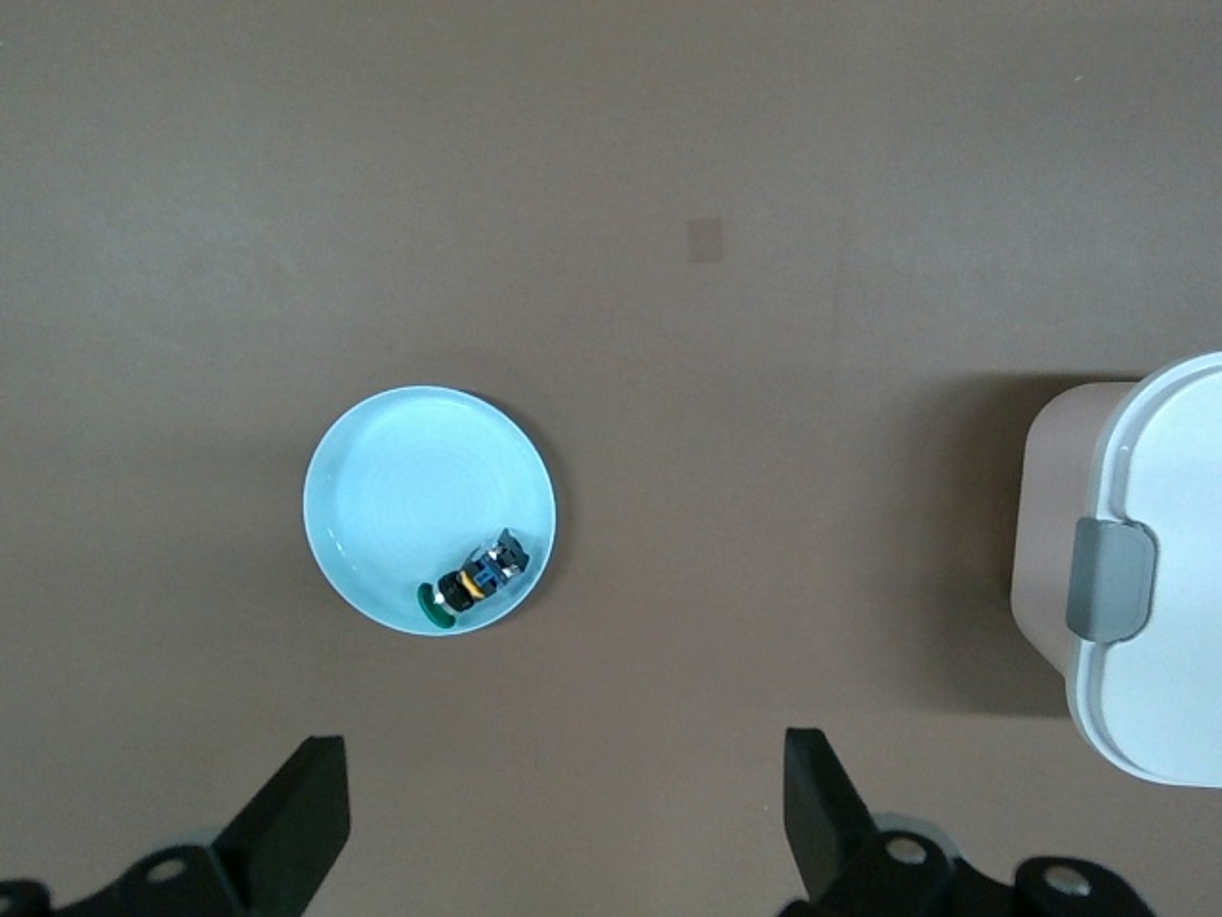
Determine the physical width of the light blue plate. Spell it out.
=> One hundred eighty-four millimetres
